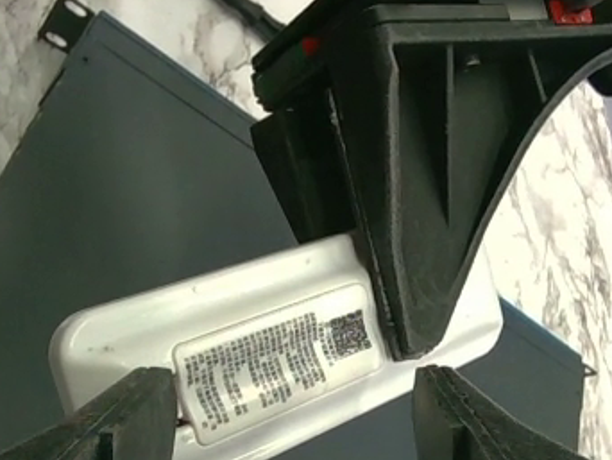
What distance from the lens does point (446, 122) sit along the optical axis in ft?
0.610

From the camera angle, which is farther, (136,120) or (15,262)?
(136,120)

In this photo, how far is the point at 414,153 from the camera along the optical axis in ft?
0.616

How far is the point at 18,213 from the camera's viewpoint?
322 millimetres

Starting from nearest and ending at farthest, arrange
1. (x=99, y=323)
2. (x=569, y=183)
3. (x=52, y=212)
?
(x=99, y=323)
(x=52, y=212)
(x=569, y=183)

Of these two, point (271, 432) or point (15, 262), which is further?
point (15, 262)

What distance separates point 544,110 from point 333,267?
3.13 inches

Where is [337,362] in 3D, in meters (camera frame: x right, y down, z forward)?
(0.008, 0.033, 0.175)

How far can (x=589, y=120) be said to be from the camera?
0.789 meters

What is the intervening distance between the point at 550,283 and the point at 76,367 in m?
0.566

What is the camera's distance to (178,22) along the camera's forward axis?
18.50 inches

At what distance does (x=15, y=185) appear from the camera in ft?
1.066

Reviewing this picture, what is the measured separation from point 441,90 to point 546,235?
515 mm

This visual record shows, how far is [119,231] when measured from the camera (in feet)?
1.146

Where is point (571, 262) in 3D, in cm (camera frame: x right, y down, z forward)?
(25.9, 3.2, 67.7)

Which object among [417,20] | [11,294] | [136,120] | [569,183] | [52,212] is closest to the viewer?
[417,20]

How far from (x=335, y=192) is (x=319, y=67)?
0.039 m

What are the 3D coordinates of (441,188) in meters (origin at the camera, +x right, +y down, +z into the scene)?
(0.036, -0.011, 0.189)

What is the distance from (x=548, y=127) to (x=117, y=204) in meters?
0.516

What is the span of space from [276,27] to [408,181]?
0.353 m

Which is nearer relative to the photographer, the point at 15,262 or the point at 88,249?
the point at 15,262

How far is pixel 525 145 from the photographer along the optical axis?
0.203 meters

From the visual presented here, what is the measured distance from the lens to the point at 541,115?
204 millimetres
